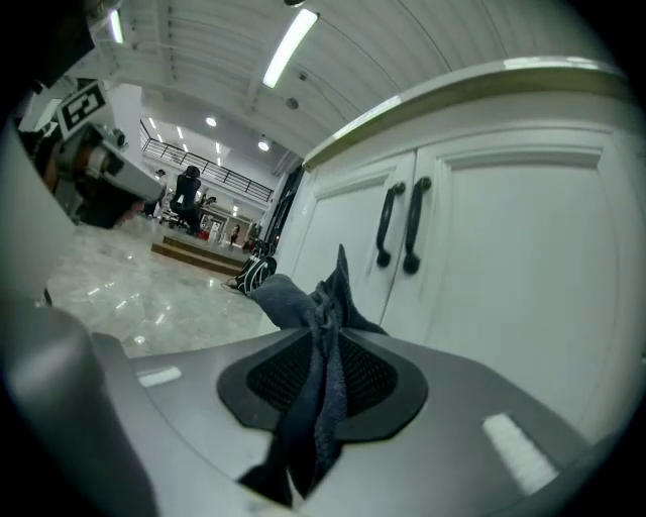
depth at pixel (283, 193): 6.16 meters
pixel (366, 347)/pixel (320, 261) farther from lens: pixel (320, 261)
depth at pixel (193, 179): 1.84 meters
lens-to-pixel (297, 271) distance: 0.33 meters
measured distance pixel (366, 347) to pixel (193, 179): 3.10 meters
